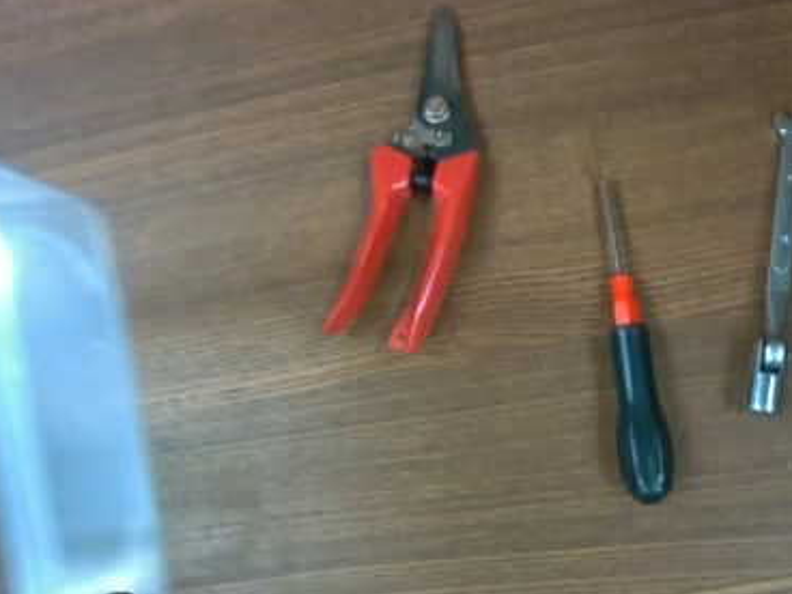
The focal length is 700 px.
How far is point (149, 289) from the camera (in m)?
0.345
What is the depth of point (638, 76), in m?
0.335
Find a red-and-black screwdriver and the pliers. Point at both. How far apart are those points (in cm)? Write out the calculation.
Red-and-black screwdriver: at (646, 440), depth ≈ 29.3 cm
Pliers: at (425, 162), depth ≈ 33.0 cm
Gap across the image ≈ 16.0 cm
Depth gap = 33.0 - 29.3 = 3.7 cm
Total distance = √(gap across the image² + depth gap²) = √(16.0² + 3.7²) = 16.4 cm
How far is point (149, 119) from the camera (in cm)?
35.8
